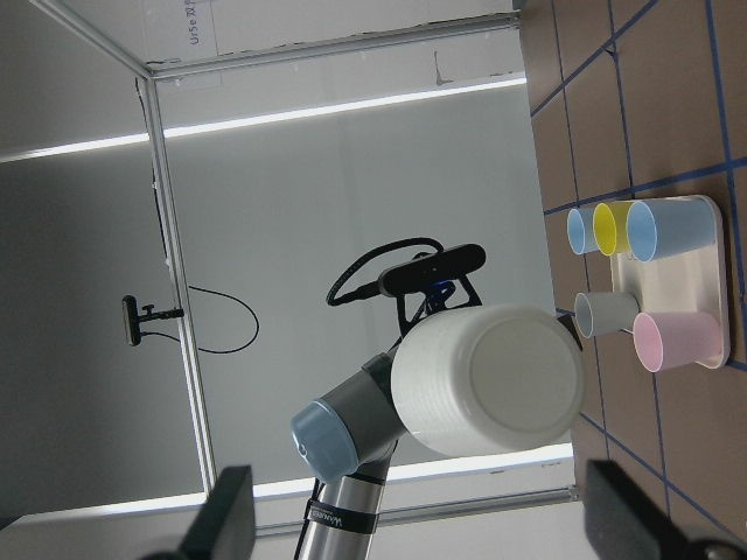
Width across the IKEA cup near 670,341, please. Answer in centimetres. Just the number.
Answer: 6.5
